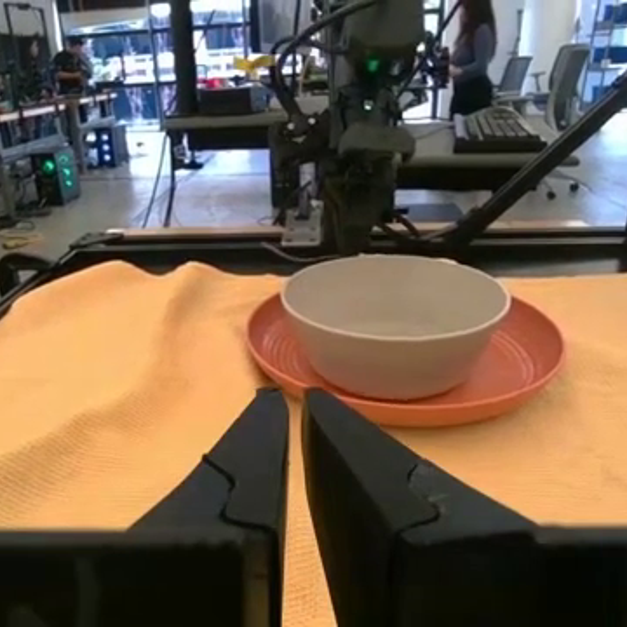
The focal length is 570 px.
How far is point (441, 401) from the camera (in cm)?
40.1
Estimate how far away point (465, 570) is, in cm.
4.5
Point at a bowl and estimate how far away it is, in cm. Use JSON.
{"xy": [397, 314], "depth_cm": 50.9}
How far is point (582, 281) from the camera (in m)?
0.608
